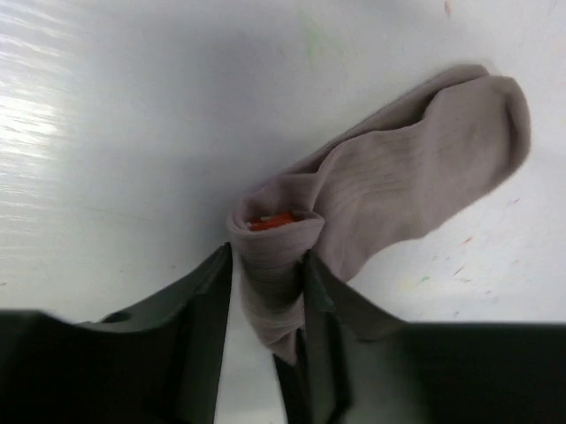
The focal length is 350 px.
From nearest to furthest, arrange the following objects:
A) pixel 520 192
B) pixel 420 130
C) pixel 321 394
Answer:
pixel 321 394
pixel 420 130
pixel 520 192

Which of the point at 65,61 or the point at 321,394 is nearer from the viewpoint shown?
the point at 321,394

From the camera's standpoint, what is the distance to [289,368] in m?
0.162

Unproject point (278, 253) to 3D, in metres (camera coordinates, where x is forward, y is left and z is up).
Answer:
(0.136, 0.001, -0.015)

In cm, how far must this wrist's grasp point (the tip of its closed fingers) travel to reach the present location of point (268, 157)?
4.2

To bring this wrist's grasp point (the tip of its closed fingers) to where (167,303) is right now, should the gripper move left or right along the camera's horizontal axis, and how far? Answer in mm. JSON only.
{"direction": "left", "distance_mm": 22}

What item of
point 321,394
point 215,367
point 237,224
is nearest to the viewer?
point 321,394

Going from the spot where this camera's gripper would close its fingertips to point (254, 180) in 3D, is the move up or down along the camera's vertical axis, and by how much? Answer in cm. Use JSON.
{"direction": "up", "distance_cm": 3.3}

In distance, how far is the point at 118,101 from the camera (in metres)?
0.120

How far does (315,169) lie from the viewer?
0.159 m

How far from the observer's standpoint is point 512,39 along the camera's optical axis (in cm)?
16.5

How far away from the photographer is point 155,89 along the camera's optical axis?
0.399ft

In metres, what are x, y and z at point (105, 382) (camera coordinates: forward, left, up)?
(0.049, 0.025, -0.024)

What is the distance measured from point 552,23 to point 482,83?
48 mm

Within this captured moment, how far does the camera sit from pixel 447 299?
0.259 metres

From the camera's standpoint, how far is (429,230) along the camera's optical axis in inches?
8.08

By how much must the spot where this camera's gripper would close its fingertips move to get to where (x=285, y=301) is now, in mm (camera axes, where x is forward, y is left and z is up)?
(0, -7, -20)

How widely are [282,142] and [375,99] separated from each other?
0.154 feet

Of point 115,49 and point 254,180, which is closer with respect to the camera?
point 115,49

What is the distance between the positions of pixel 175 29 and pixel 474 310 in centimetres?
29.2

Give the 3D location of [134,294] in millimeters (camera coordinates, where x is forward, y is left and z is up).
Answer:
(160, 68, -37)

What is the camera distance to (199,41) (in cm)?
11.9

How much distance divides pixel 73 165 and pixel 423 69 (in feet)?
0.495

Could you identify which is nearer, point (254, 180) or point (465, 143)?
point (254, 180)

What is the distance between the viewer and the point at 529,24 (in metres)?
0.164
